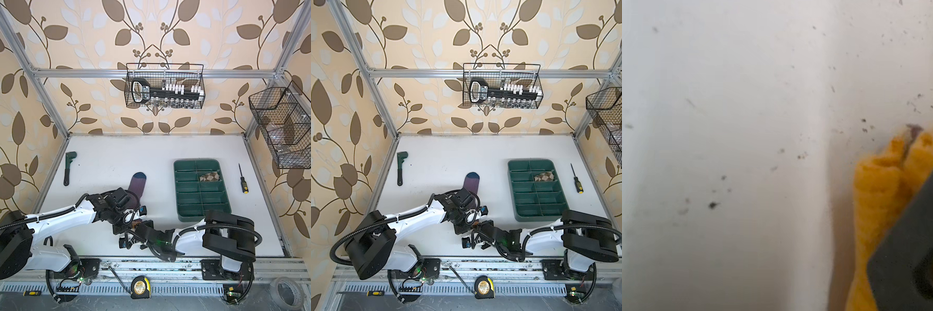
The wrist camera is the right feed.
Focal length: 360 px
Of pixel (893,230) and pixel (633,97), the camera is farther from pixel (633,97).
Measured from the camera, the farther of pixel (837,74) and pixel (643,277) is pixel (837,74).
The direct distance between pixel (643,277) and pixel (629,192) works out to 0.018 metres.
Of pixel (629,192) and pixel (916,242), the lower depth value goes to pixel (916,242).
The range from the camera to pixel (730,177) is 0.102 metres.
